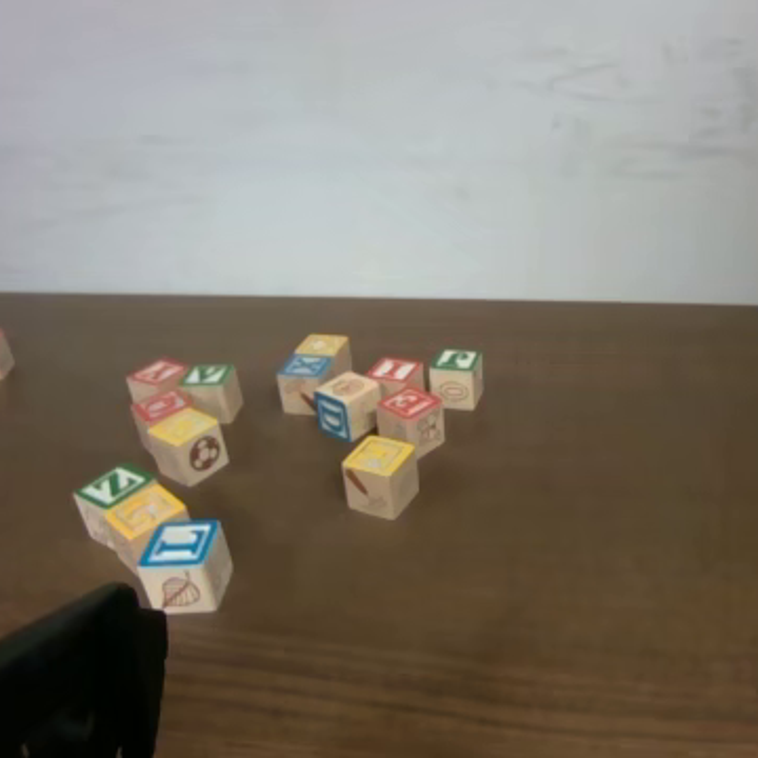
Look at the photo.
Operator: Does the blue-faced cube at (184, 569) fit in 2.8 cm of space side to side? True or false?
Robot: false
